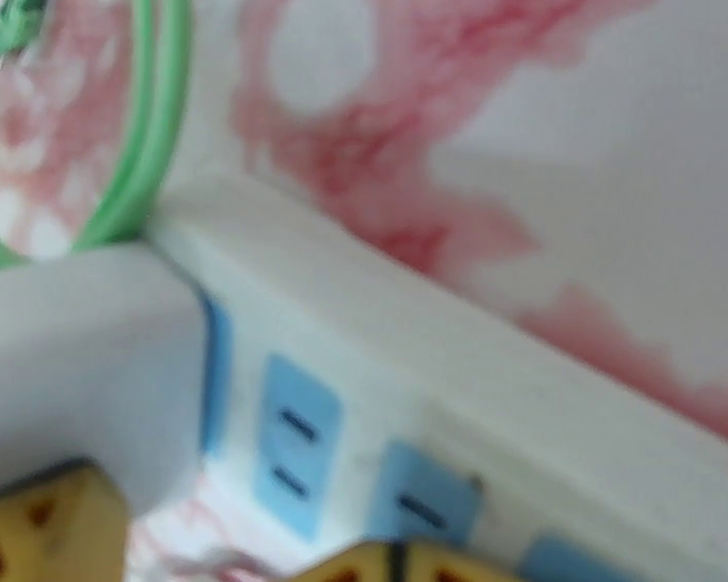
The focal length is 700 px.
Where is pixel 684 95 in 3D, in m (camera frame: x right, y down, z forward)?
(0.042, -0.025, 0.082)

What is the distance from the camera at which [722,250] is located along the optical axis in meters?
0.08

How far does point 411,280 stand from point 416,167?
0.02 metres

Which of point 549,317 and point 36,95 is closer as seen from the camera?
point 549,317

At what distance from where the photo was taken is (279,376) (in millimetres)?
103

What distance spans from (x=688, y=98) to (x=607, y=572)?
61 millimetres

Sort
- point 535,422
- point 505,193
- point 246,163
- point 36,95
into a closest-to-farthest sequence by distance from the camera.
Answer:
point 535,422 < point 505,193 < point 246,163 < point 36,95

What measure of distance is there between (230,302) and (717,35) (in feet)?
0.26

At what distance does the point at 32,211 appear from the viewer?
22.4 cm

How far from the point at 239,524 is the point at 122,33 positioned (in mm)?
135

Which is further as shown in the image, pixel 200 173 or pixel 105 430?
pixel 200 173

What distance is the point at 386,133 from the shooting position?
0.380ft

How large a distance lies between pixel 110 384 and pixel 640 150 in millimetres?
85

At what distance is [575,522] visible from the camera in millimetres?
76

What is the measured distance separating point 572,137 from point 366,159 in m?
0.04

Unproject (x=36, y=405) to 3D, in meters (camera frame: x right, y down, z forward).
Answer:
(-0.049, 0.018, 0.093)

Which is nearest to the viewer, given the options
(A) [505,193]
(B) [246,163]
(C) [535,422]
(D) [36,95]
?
(C) [535,422]

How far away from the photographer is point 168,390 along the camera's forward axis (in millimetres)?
110

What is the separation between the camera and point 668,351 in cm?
9.3

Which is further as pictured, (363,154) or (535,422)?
(363,154)

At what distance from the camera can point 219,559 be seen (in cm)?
19.9

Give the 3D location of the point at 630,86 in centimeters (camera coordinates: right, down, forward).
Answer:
(3.6, -2.8, 8.7)

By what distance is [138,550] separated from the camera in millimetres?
244
